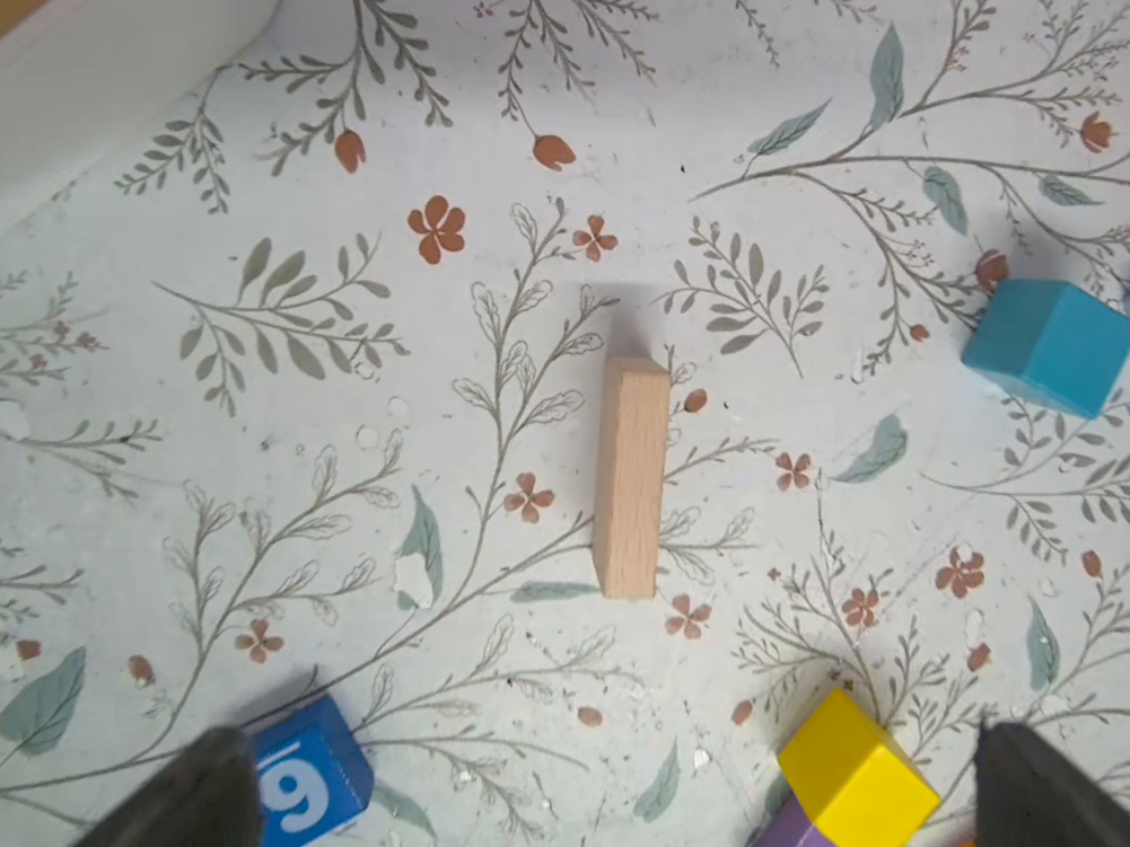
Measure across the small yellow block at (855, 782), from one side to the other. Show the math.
True size ≈ 3.2 cm
Opposite edges: (814, 824), (895, 743)
Apparent size = √((895 - 814)² + (824 - 743)²) = 115 px
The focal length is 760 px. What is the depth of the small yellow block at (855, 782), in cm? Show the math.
Depth = focal length × true size / apparent size = 760 × 3.2 / 115 = 21.1 cm
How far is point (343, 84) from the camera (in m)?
0.212
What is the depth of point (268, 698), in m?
0.225
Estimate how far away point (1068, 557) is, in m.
0.259
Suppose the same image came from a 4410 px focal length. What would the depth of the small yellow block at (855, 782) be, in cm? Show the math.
Depth = focal length × true size / apparent size = 4410 × 3.2 / 115 = 122.7 cm
